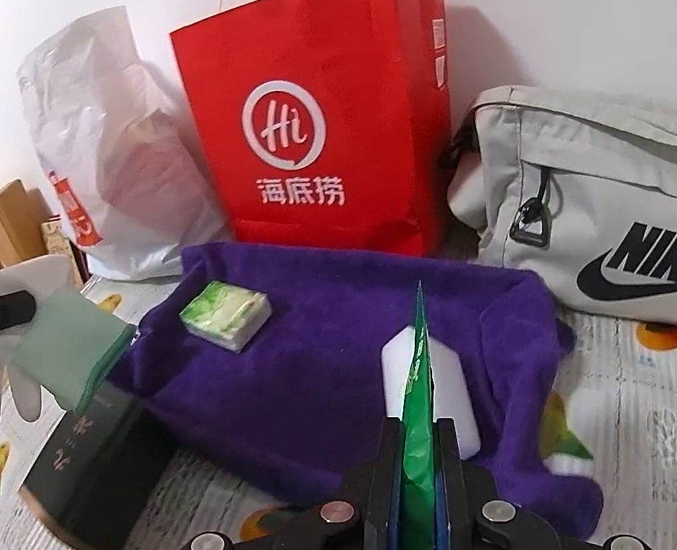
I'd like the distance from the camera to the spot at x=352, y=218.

~37.8 cm

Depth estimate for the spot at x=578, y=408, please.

~24.7 cm

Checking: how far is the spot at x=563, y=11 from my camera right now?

~29.2 cm

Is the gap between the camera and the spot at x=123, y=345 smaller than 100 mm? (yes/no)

no

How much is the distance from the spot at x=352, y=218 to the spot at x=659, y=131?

~27.2 cm

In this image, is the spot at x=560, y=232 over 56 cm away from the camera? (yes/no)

no

